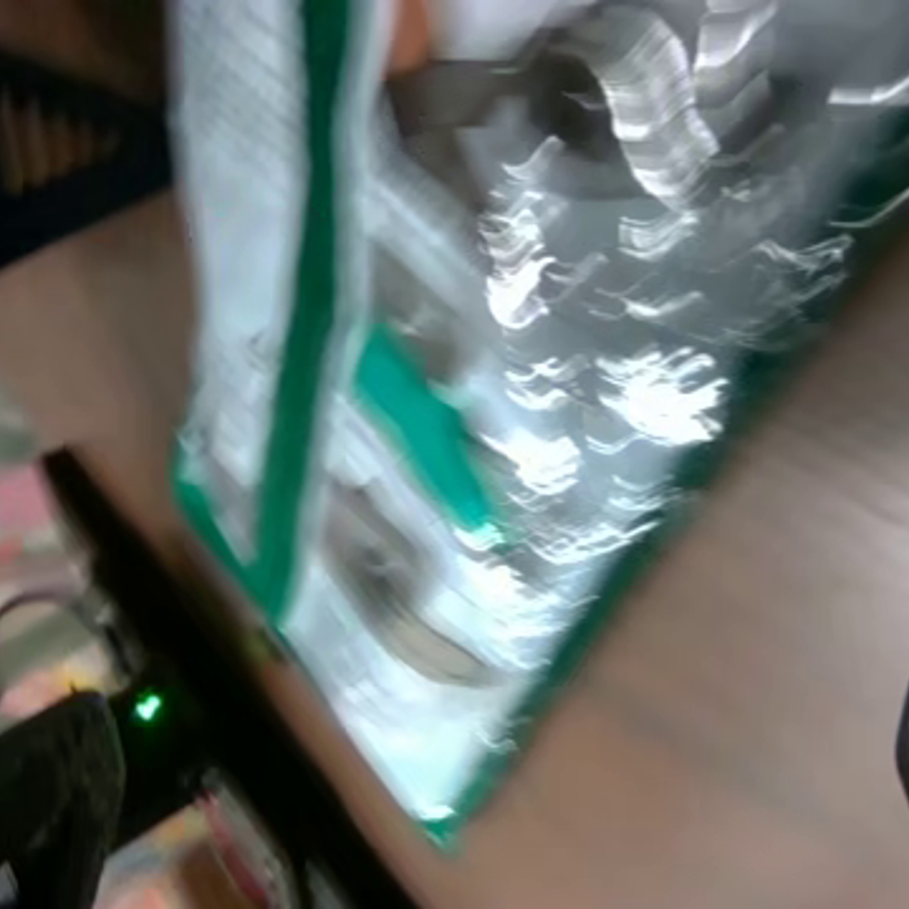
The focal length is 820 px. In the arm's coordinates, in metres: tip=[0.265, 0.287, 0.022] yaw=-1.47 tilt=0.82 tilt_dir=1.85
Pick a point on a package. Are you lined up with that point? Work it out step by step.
Package: pixel (539, 236)
Going straight down, the gripper lands at: (688, 604)
Gap right in the picture: about -0.030 m
Gap up in the picture: about 0.045 m
Picture right, in the arm's axes = (cos(yaw), sin(yaw)) = (cos(-1.47), sin(-1.47)) = (0.101, -0.995)
Picture up, in the arm's axes = (-sin(yaw), cos(yaw)) = (0.995, 0.101)
Move = gap right * picture right + gap up * picture up = -0.030 * (0.101, -0.995) + 0.045 * (0.995, 0.101) = (0.042, 0.034) m
Goal = tip + move = (0.265, 0.287) + (0.042, 0.034) = (0.307, 0.321) m
Length of the move = sqrt(0.042^2 + 0.034^2) = 0.054 m
Lined up (within 0.02 m)? 0.054 >= 0.02, so no
